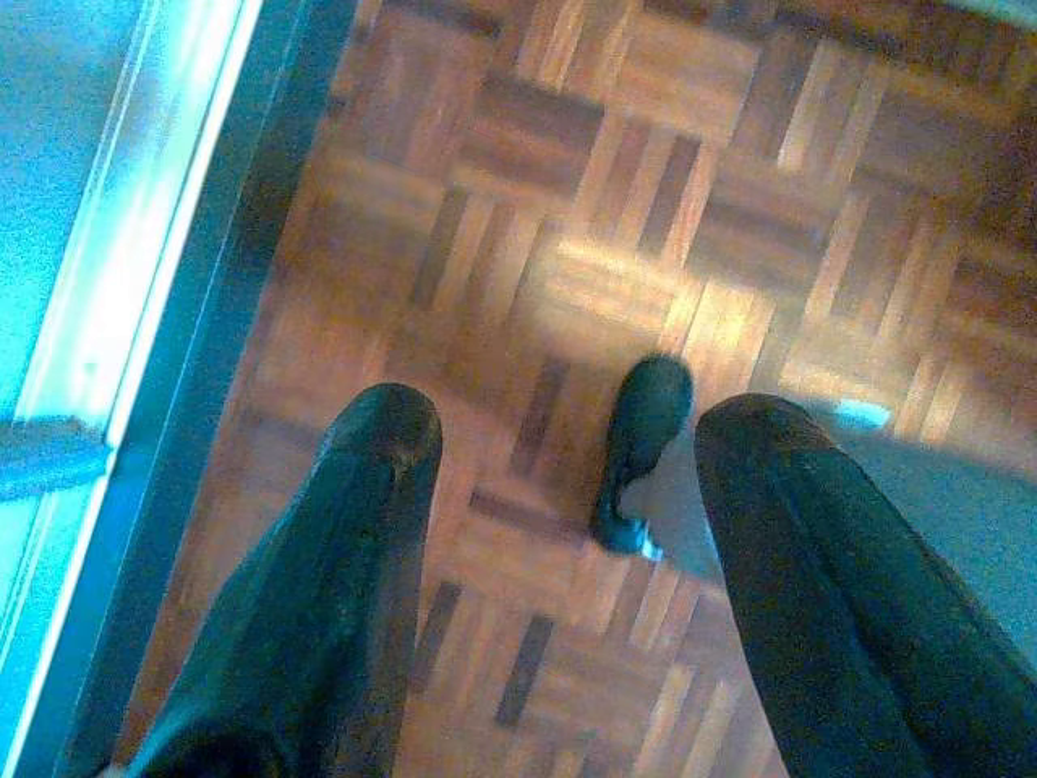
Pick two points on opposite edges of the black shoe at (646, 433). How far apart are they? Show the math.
Real span ≈ 19.0 cm
Endpoints: (621, 553), (664, 355)
Span in the image = sqrt((664 - 621)^2 + (553 - 355)^2) = 203 px
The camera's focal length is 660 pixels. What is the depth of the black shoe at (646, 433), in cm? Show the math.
Depth = focal length * real span / span in the image = 660 * 19.0 / 203 = 61.8 cm
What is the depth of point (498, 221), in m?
0.63
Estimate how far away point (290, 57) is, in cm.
57.1
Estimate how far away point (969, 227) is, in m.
0.61
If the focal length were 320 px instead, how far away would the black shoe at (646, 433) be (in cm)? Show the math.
Depth = focal length * real span / span in the image = 320 * 19.0 / 203 = 30.0 cm
